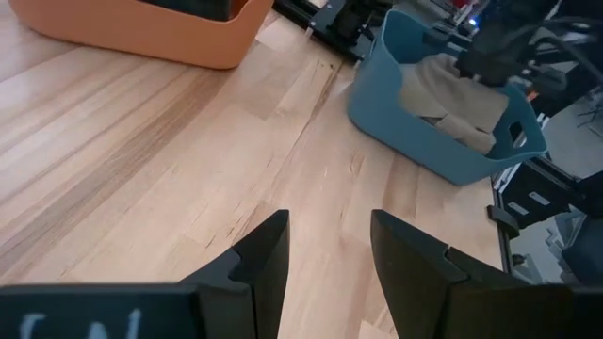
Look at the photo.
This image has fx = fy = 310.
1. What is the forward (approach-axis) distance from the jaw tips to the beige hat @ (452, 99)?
About 12.6 inches, forward only.
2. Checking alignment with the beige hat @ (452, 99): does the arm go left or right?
From what I can see, right.
